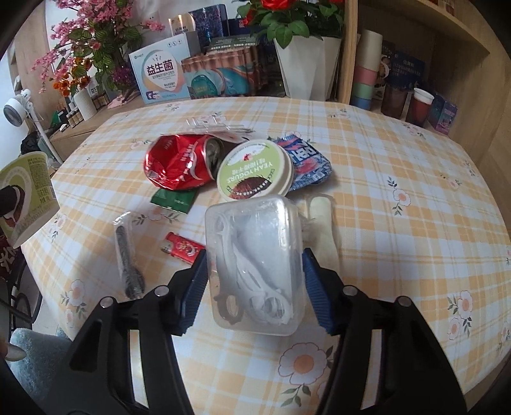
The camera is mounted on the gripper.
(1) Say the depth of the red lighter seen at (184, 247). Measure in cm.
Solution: It's about 18.1 cm away.
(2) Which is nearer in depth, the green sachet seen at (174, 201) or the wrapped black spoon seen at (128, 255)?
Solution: The wrapped black spoon is the nearer one.
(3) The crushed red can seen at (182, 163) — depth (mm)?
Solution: 225 mm or so.
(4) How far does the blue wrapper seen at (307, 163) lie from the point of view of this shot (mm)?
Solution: 227 mm from the camera.
